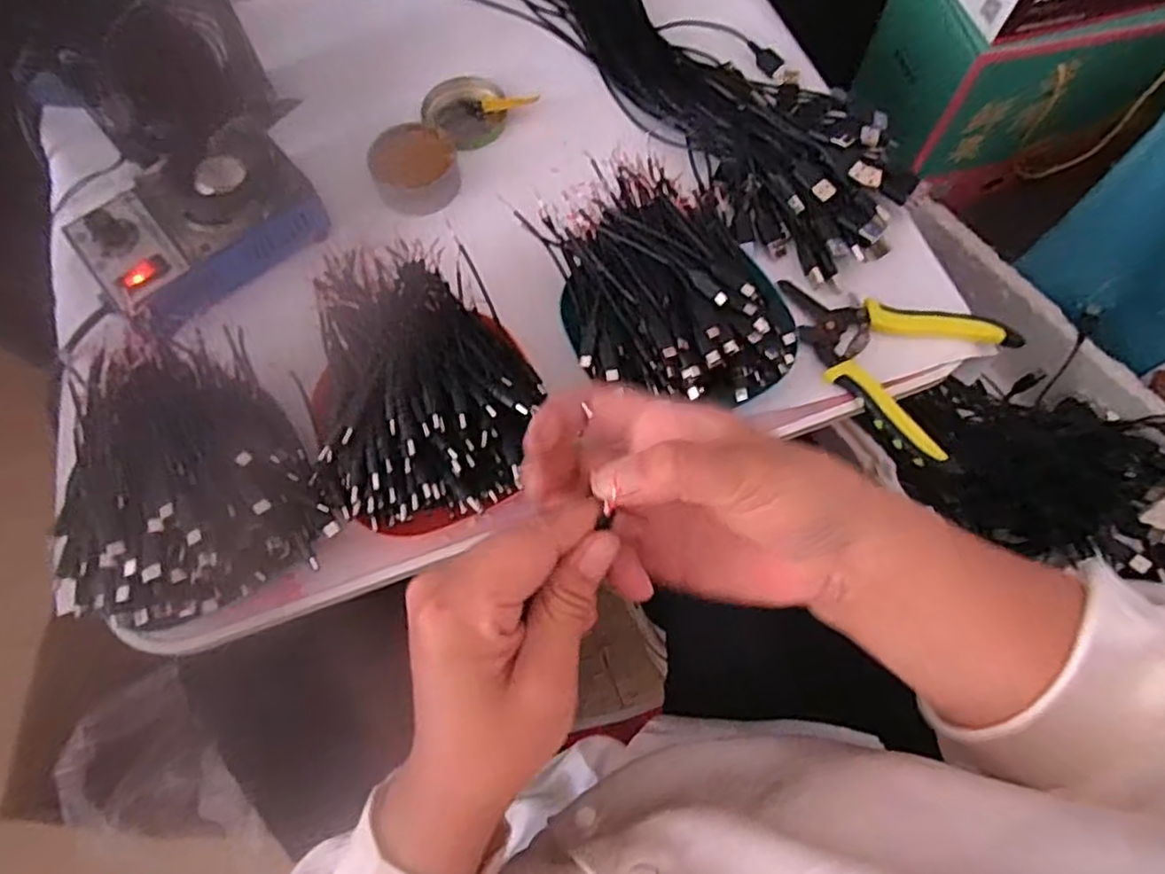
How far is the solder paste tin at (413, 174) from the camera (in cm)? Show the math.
Opposite edges: (368, 168), (458, 168)
Real span ~ 6.8 cm
Span in the image = 458 - 368 = 90 px
Focal length ~ 710 px
Depth = focal length * real span / span in the image = 710 * 6.8 / 90 = 53.6 cm
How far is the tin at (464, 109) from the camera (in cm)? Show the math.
Opposite edges: (420, 113), (507, 114)
Real span ~ 7.0 cm
Span in the image = sqrt((507 - 420)**2 + (114 - 113)**2) = 87 px
Depth = focal length * real span / span in the image = 710 * 7.0 / 87 = 57.1 cm
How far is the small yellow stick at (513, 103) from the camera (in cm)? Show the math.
Opposite edges: (479, 101), (538, 100)
Real span ~ 4.7 cm
Span in the image = sqrt((538 - 479)**2 + (101 - 100)**2) = 59 px
Depth = focal length * real span / span in the image = 710 * 4.7 / 59 = 56.6 cm
